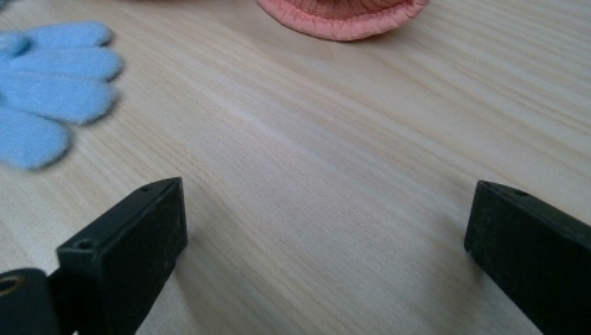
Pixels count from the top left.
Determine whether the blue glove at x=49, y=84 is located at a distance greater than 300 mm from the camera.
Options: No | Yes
No
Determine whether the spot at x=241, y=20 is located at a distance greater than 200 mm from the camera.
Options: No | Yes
No
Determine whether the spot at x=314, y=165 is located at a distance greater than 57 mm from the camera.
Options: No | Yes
Yes
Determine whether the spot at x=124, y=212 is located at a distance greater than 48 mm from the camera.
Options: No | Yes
Yes
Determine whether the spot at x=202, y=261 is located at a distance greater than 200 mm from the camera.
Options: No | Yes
No
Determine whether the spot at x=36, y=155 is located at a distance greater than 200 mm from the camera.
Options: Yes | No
No
